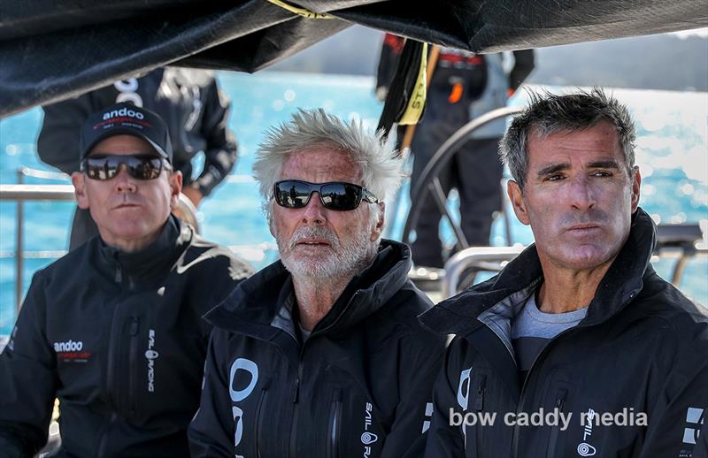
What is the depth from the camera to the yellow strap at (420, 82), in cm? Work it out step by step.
Edges: (427, 44), (402, 125)
Real size parallel to the image plane ≈ 23.3 cm
Size in the image = √((427 - 402)² + (125 - 44)²) = 85 px
Focal length ≈ 920 px
Depth = focal length × real size / size in the image = 920 × 23.3 / 85 = 252.2 cm
